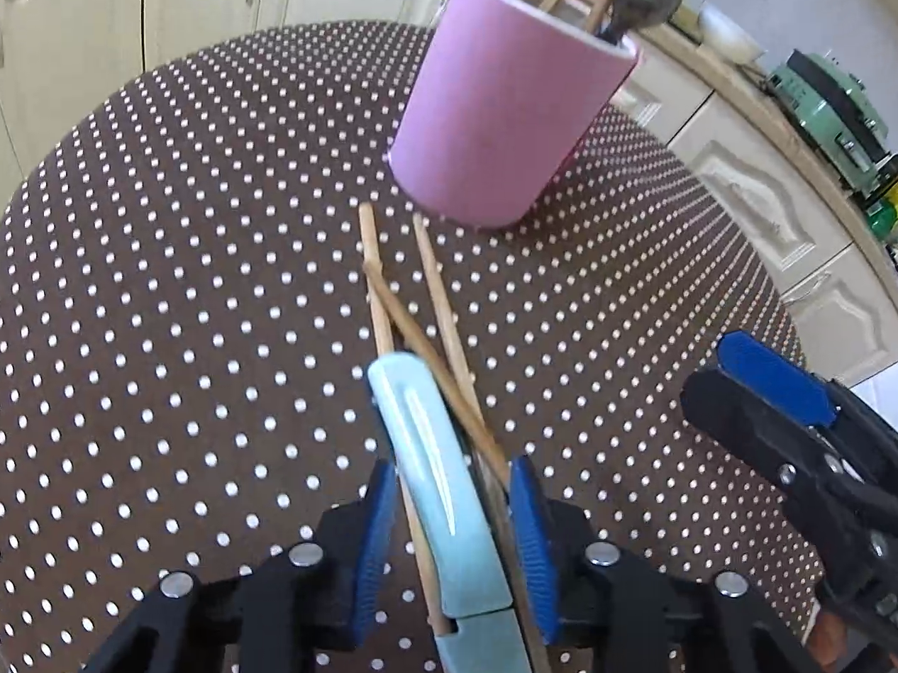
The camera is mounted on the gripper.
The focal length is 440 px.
<question>A horizontal line sweeps up the photo from the bottom edge. Which of the pale chopstick at (381, 327) or the light-blue handle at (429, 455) does it touch first? Return JSON.</question>
<answer>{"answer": "the light-blue handle"}</answer>
<question>Which of the light-blue handle or the pink cup has the larger y coordinate if y increases upward in the image? Return JSON.</question>
<answer>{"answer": "the pink cup"}</answer>
